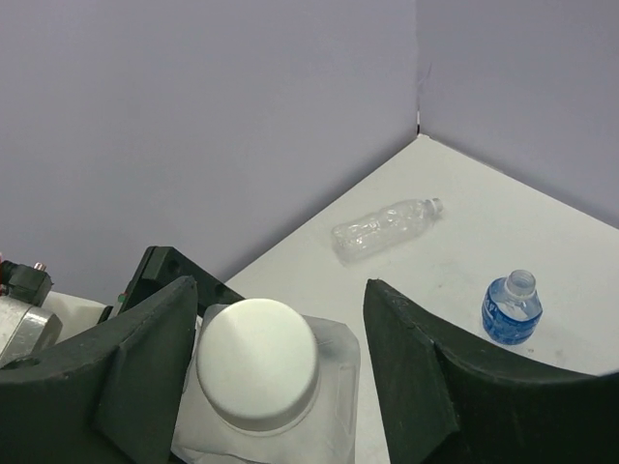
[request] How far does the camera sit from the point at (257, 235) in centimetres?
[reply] 81.7 cm
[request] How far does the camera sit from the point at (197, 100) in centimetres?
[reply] 58.8 cm
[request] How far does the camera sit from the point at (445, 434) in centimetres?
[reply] 7.0 cm
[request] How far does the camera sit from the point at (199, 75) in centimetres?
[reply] 57.1 cm
